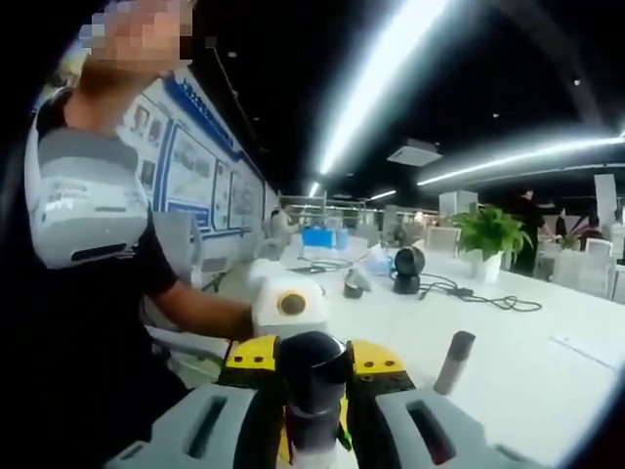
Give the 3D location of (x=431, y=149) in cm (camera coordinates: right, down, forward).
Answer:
(208.3, -173.4, 329.0)

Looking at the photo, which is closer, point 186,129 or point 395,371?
point 395,371

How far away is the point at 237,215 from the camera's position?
373.6 centimetres

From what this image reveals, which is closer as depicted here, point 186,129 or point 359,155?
point 186,129

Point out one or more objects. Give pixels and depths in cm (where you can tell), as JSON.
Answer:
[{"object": "round black cap", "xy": [312, 362], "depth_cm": 8.3}, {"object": "person", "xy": [83, 337]}, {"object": "plant", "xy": [487, 234], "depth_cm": 61.9}, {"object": "cylinder", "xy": [454, 362], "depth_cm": 16.7}]

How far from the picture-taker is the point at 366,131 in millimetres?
3231

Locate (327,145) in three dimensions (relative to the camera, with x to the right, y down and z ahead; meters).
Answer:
(0.113, -1.957, 3.925)

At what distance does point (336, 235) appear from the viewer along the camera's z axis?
154.4 cm

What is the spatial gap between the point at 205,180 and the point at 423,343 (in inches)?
107.34

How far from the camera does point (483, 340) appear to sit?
26.3 cm

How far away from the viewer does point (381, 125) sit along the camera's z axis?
9.770 ft

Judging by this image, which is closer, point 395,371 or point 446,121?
point 395,371

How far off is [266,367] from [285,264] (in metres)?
0.865

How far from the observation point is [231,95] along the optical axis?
2.104m

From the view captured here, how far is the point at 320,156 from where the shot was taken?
14.869ft

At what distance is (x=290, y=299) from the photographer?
0.617 feet

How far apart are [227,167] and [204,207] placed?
92.7cm

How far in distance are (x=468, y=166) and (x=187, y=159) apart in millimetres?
4966
